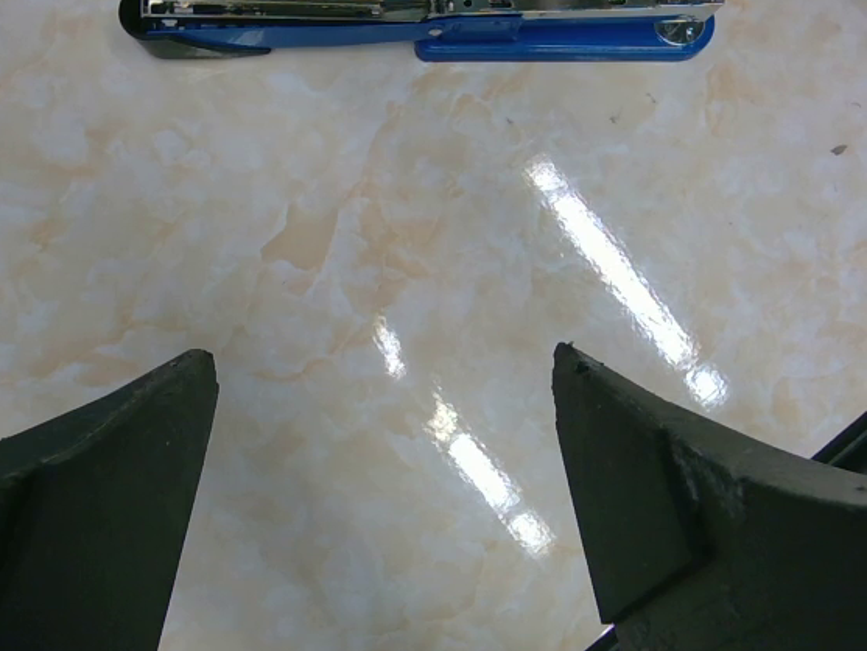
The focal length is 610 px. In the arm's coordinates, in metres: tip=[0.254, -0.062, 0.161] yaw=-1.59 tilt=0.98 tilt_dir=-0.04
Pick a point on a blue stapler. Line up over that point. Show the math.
Blue stapler: pixel (651, 19)
Going straight down, the gripper lands at: (375, 357)
Gap right in the image ≈ 0.135 m
Gap up in the image ≈ 0.163 m
Image right, in the arm's axes = (cos(yaw), sin(yaw)) = (cos(-1.59), sin(-1.59)) = (-0.019, -1.000)
Image up, in the arm's axes = (-sin(yaw), cos(yaw)) = (1.000, -0.019)
Move = gap right · image right + gap up · image up = 0.135 · (-0.019, -1.000) + 0.163 · (1.000, -0.019) = (0.160, -0.138) m
Goal = tip + move = (0.254, -0.062) + (0.160, -0.138) = (0.414, -0.200) m
Distance to move = √(0.160² + (-0.138)²) = 0.211 m
Lined up before the move (within 0.02 m)? 0.211 ≥ 0.02, so no
